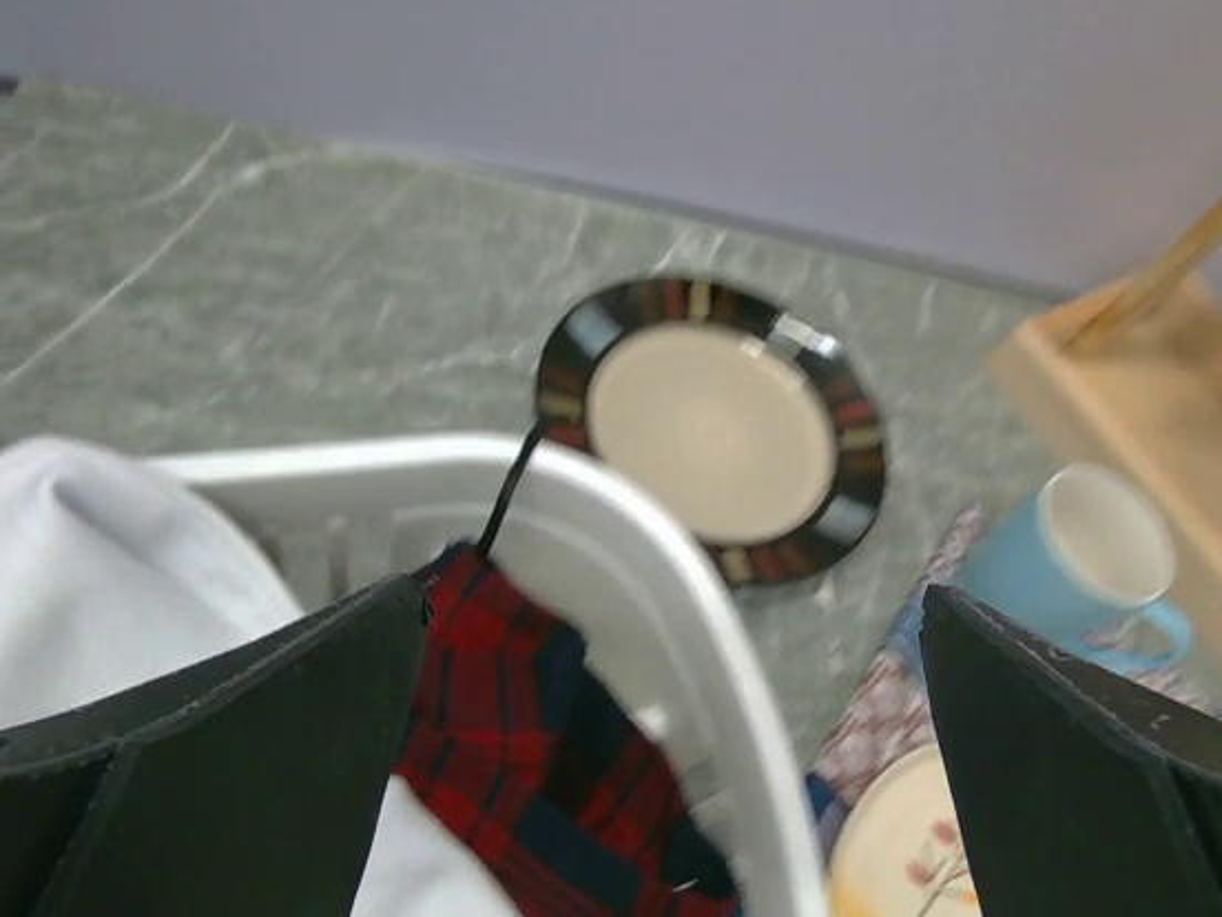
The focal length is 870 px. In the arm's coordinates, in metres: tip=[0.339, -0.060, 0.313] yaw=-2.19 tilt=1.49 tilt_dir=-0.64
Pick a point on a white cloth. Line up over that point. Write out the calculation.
White cloth: at (129, 581)
Going straight down, the gripper lands at: (532, 807)
Offset right in the picture ≈ -0.116 m
Offset up in the picture ≈ 0.037 m
Picture right, in the arm's axes = (cos(yaw), sin(yaw)) = (cos(-2.19), sin(-2.19)) = (-0.580, -0.814)
Picture up, in the arm's axes = (-sin(yaw), cos(yaw)) = (0.814, -0.580)
Move = offset right × picture right + offset up × picture up = -0.116 × (-0.580, -0.814) + 0.037 × (0.814, -0.580) = (0.097, 0.073) m
Goal = tip + move = (0.339, -0.060) + (0.097, 0.073) = (0.436, 0.013) m
Distance to move = √(0.097² + 0.073²) = 0.121 m
Lined up already (within 0.02 m)? 0.121 ≥ 0.02, so no
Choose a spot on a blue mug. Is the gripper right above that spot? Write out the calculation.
Blue mug: at (1070, 581)
Going straight down, the gripper lands at: (532, 807)
Offset right in the picture ≈ 0.270 m
Offset up in the picture ≈ 0.154 m
Picture right, in the arm's axes = (cos(yaw), sin(yaw)) = (cos(-2.19), sin(-2.19)) = (-0.580, -0.814)
Picture up, in the arm's axes = (-sin(yaw), cos(yaw)) = (0.814, -0.580)
Move = offset right × picture right + offset up × picture up = 0.270 × (-0.580, -0.814) + 0.154 × (0.814, -0.580) = (-0.031, -0.309) m
Goal = tip + move = (0.339, -0.060) + (-0.031, -0.309) = (0.308, -0.369) m
Distance to move = √((-0.031)² + (-0.309)²) = 0.311 m
Lined up (within 0.02 m)? 0.311 ≥ 0.02, so no
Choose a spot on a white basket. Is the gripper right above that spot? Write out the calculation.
White basket: at (587, 545)
Going straight down, the gripper lands at: (532, 807)
Offset right in the picture ≈ 0.010 m
Offset up in the picture ≈ 0.101 m
Picture right, in the arm's axes = (cos(yaw), sin(yaw)) = (cos(-2.19), sin(-2.19)) = (-0.580, -0.814)
Picture up, in the arm's axes = (-sin(yaw), cos(yaw)) = (0.814, -0.580)
Move = offset right × picture right + offset up × picture up = 0.010 × (-0.580, -0.814) + 0.101 × (0.814, -0.580) = (0.076, -0.067) m
Goal = tip + move = (0.339, -0.060) + (0.076, -0.067) = (0.415, -0.127) m
Distance to move = √(0.076² + (-0.067)²) = 0.101 m
Lined up (within 0.02 m)? 0.101 ≥ 0.02, so no
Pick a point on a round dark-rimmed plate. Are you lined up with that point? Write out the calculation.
Round dark-rimmed plate: at (731, 408)
Going straight down, the gripper lands at: (532, 807)
Offset right in the picture ≈ 0.111 m
Offset up in the picture ≈ 0.292 m
Picture right, in the arm's axes = (cos(yaw), sin(yaw)) = (cos(-2.19), sin(-2.19)) = (-0.580, -0.814)
Picture up, in the arm's axes = (-sin(yaw), cos(yaw)) = (0.814, -0.580)
Move = offset right × picture right + offset up × picture up = 0.111 × (-0.580, -0.814) + 0.292 × (0.814, -0.580) = (0.173, -0.260) m
Goal = tip + move = (0.339, -0.060) + (0.173, -0.260) = (0.512, -0.320) m
Distance to move = √(0.173² + (-0.260)²) = 0.312 m
Lined up (within 0.02 m)? 0.312 ≥ 0.02, so no
